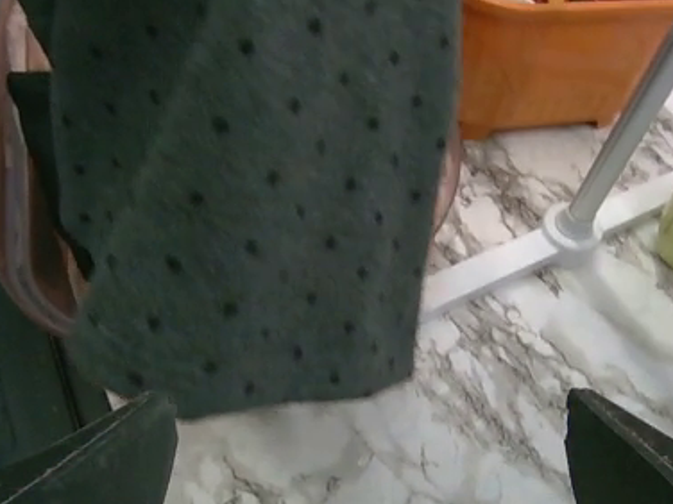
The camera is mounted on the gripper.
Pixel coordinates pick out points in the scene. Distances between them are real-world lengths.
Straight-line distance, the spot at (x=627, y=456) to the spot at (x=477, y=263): 19.9 inches.
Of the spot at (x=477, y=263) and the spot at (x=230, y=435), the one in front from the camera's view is the spot at (x=230, y=435).
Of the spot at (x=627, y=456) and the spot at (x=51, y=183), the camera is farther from the spot at (x=51, y=183).
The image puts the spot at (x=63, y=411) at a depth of 20.4 inches.
